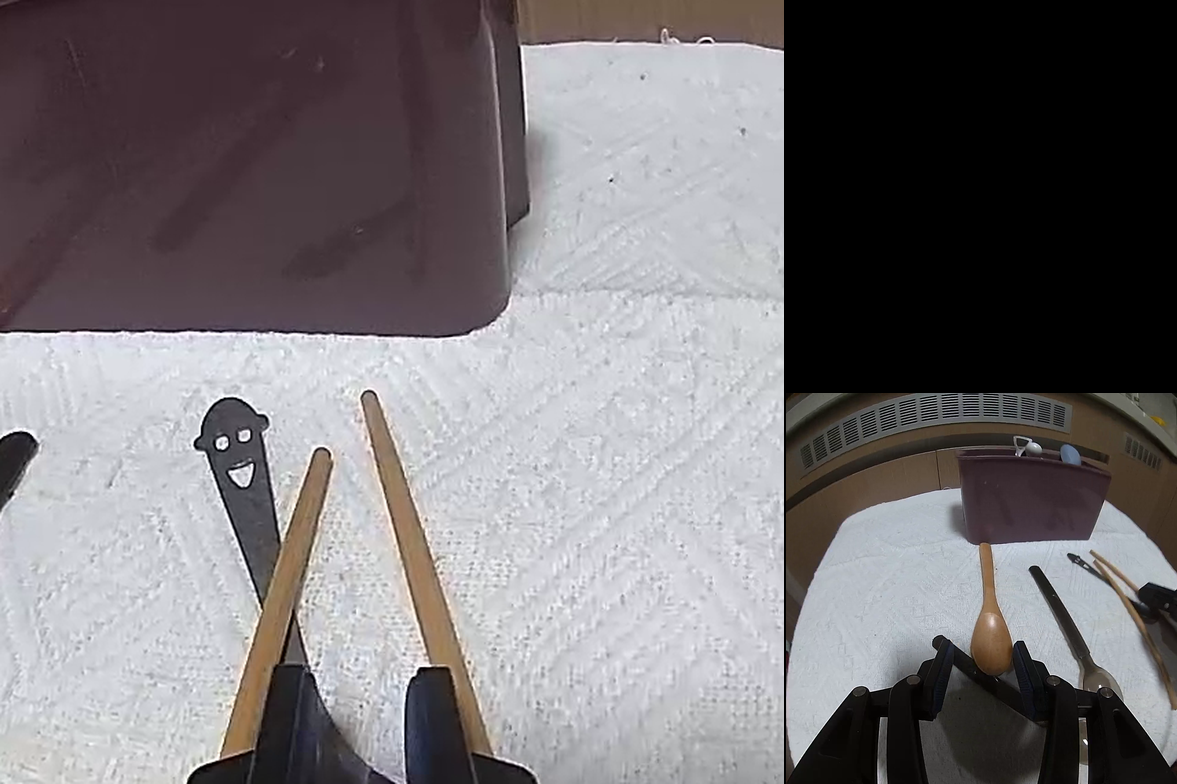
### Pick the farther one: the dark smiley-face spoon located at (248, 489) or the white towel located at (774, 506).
The dark smiley-face spoon

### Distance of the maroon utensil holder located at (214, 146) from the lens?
18.9 cm

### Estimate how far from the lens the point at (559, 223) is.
24.8 cm

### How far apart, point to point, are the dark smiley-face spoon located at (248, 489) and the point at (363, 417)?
3.2 cm

